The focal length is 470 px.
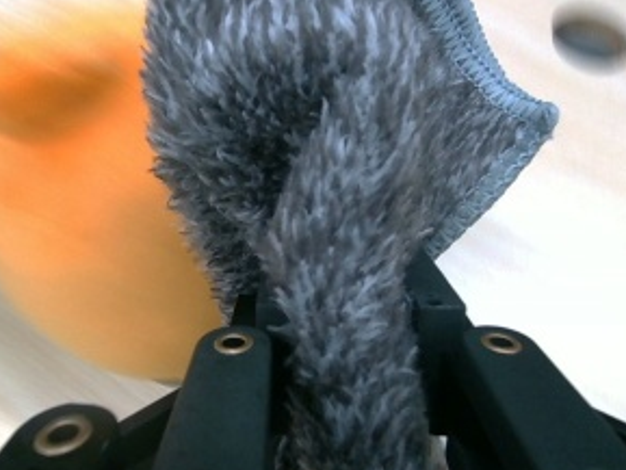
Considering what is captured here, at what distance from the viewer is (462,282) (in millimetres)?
227

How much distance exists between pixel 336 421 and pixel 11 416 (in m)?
0.184

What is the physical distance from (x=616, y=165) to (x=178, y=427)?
0.930 ft

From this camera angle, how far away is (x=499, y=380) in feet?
0.208

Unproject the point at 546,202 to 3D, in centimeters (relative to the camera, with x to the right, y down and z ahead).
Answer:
(12.2, -1.7, 25.0)

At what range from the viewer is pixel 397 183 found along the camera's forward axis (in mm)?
79

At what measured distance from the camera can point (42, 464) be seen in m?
0.052

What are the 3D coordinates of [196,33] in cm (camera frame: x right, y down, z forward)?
(-2.0, -3.5, 8.1)

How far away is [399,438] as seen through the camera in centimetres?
7.1

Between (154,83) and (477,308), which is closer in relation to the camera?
(154,83)

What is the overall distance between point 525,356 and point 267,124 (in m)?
0.056

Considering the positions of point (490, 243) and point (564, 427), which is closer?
point (564, 427)

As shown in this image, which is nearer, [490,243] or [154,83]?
[154,83]

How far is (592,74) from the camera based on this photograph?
293 millimetres

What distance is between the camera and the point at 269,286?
0.079 meters

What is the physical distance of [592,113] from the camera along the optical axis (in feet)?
0.913

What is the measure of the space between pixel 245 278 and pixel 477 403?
50mm

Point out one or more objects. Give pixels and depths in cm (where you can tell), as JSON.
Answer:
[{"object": "cloth", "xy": [317, 118], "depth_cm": 8.1}, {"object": "plush", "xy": [68, 215]}]
